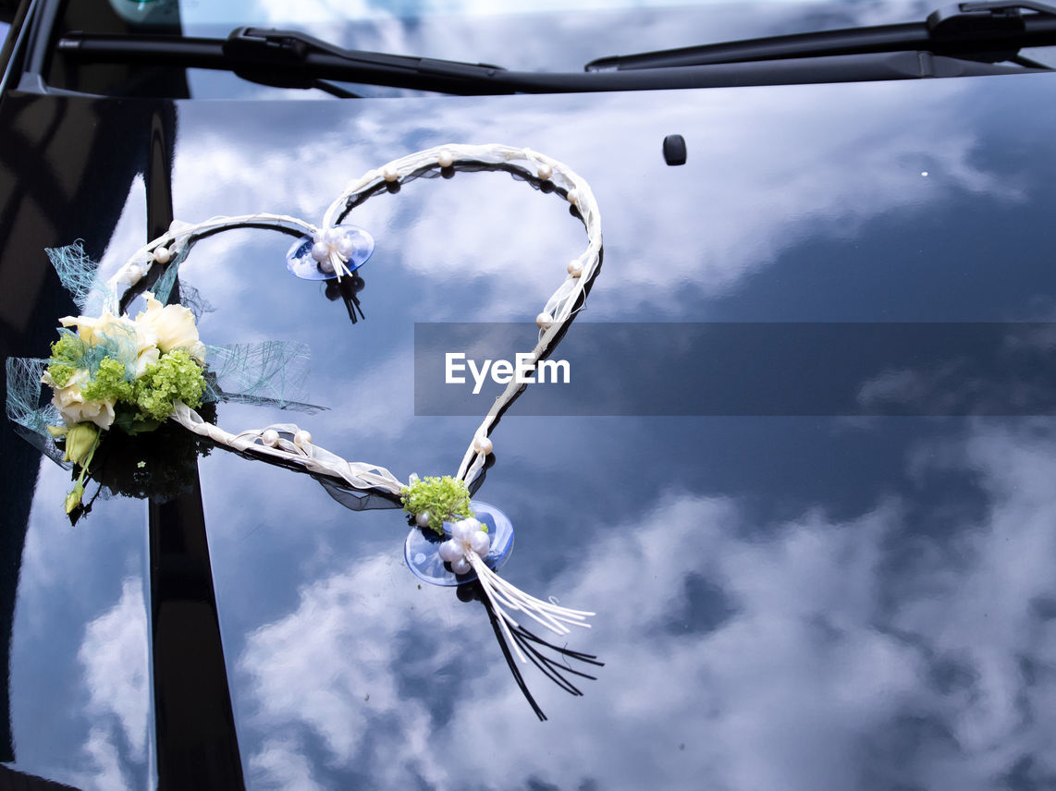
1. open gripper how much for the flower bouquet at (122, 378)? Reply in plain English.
Just about 118 millimetres.
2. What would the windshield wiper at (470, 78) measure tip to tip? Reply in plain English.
Roughly 759 millimetres.
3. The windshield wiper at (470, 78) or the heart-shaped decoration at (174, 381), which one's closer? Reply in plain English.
Should be the heart-shaped decoration.
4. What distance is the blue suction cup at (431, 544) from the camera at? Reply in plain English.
Depth: 933 millimetres.
